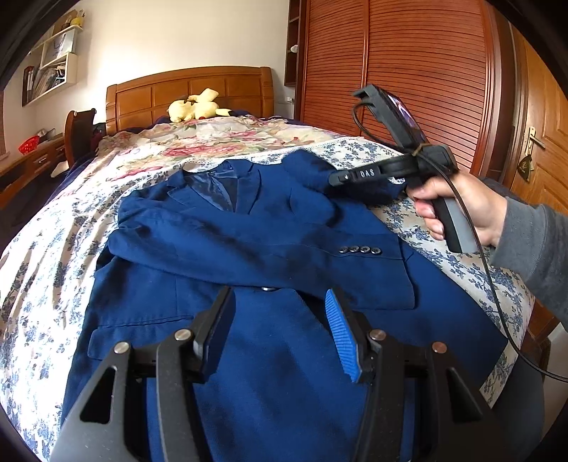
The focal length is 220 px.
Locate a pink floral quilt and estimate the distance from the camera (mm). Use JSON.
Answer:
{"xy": [213, 139], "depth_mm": 1050}

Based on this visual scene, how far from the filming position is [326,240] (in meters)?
0.30

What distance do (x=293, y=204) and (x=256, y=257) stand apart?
18.6cm

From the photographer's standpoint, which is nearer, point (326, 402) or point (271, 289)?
point (326, 402)

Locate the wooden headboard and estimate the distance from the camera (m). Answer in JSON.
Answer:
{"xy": [192, 89], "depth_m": 1.353}

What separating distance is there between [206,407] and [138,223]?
316 millimetres

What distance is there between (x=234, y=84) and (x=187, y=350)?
196.2 centimetres

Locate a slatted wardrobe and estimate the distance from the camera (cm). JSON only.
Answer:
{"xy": [408, 71], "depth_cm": 62.8}

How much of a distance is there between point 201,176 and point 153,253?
1.051 feet

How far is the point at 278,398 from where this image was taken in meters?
0.13

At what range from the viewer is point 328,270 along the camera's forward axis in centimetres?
25.5

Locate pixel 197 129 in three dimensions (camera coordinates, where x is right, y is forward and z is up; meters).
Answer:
(-0.546, 1.220, 0.690)

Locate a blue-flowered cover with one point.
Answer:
(36, 284)

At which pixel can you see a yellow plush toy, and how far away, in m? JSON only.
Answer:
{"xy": [195, 108], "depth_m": 1.310}

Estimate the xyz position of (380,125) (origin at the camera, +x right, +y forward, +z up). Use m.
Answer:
(0.491, 0.904, 0.550)

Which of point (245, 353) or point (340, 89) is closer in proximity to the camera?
point (245, 353)

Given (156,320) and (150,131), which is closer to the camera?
(156,320)

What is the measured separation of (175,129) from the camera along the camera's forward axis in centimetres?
119.1

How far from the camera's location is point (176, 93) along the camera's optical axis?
4.310 feet

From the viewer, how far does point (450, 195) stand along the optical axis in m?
0.18

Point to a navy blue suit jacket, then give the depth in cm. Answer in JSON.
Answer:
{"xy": [220, 256], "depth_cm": 25.3}

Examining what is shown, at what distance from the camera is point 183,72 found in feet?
4.15

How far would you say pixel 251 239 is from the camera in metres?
0.31
